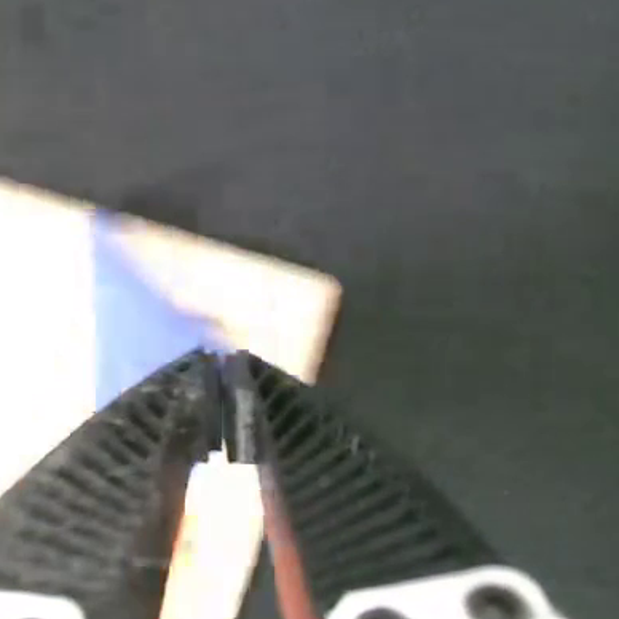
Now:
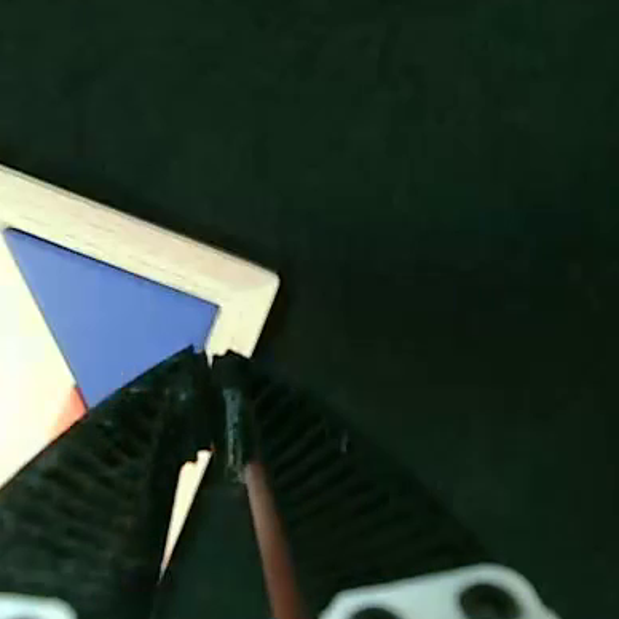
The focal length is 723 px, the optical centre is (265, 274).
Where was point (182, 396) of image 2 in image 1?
on the gripper
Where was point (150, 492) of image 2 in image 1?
on the gripper
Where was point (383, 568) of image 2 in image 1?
on the gripper
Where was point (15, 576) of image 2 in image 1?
on the gripper
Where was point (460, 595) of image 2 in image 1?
on the gripper
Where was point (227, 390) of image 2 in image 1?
on the gripper
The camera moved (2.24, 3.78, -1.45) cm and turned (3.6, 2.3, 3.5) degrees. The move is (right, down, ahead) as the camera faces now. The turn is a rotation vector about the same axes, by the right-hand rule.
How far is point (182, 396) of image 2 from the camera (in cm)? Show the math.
In image 1: it moves with the camera, so can't triangulate
Estimated depth ~ 11.4 cm
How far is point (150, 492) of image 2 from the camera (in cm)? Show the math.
In image 1: it moves with the camera, so can't triangulate
Estimated depth ~ 9.6 cm
